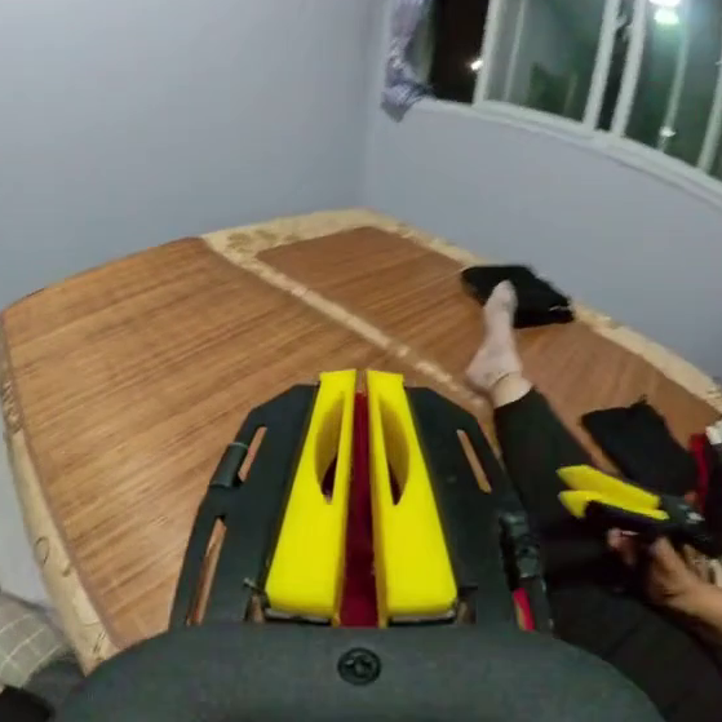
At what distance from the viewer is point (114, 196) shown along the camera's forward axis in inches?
59.16

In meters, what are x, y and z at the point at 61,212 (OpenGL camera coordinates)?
(-1.442, 0.741, -1.327)

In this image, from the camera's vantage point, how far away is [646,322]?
69.97 inches

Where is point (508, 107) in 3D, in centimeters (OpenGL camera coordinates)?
(91.7, 159.5, -187.2)

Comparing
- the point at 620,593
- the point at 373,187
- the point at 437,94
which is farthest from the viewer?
the point at 373,187

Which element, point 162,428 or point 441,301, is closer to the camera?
point 162,428

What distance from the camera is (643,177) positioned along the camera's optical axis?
1.518 metres

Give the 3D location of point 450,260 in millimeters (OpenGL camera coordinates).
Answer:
(375, 428, -1485)

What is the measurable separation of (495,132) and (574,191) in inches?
24.64

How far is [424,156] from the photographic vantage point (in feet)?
7.732

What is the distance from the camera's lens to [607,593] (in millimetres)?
366

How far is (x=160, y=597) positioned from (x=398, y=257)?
1.341 metres

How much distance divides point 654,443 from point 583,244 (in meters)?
1.583

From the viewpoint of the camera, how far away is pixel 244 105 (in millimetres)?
1754

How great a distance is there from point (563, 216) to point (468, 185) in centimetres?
67.0

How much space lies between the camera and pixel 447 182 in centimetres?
232.9

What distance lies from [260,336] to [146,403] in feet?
1.089

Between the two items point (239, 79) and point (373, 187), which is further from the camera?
point (373, 187)

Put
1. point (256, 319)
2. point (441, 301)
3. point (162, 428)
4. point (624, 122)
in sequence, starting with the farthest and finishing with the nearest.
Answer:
point (624, 122), point (441, 301), point (256, 319), point (162, 428)

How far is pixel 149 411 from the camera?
26.14 inches

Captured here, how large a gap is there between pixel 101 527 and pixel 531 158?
2.548 meters

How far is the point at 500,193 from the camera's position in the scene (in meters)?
2.118

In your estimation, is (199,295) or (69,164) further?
(69,164)
